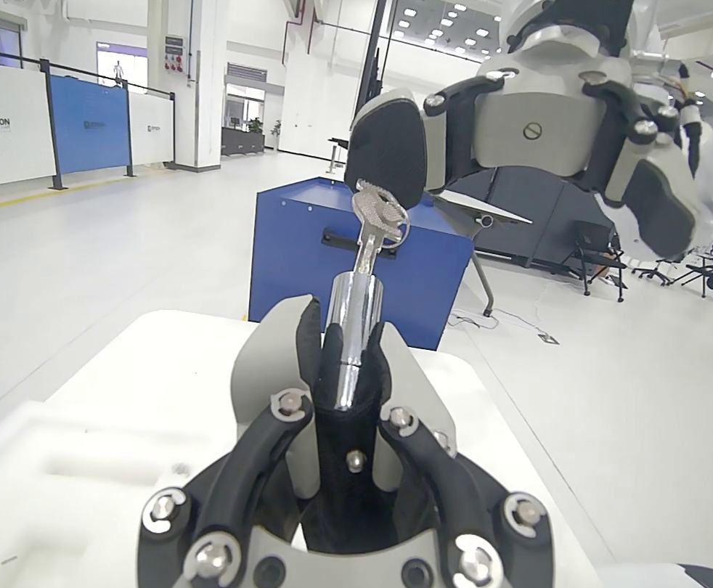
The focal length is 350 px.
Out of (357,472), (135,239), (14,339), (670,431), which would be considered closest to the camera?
(357,472)

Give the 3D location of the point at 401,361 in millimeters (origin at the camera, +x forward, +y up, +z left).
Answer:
(109, -21, -14)

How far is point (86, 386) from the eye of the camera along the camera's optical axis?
397 millimetres

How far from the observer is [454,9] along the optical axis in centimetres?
593.8

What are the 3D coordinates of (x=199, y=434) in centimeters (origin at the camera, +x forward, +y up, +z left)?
(32.4, -13.8, 15.5)

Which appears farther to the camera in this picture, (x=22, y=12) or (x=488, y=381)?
(x=22, y=12)

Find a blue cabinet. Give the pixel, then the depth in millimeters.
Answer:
[292,254], 674 millimeters

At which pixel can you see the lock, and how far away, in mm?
(353,332), 118 mm

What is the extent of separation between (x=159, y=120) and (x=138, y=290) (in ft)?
14.331

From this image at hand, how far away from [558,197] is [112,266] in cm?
460.7

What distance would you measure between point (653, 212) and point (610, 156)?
0.033 metres

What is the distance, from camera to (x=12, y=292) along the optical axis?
5.318 ft

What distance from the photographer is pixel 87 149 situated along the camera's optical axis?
4008 mm

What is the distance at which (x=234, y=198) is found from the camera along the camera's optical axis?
464.4cm

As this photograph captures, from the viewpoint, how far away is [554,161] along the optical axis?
176mm

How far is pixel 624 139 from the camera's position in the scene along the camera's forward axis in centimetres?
15.1

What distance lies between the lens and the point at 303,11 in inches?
260.83

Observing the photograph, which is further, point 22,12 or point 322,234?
point 22,12

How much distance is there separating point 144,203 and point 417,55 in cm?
519.3
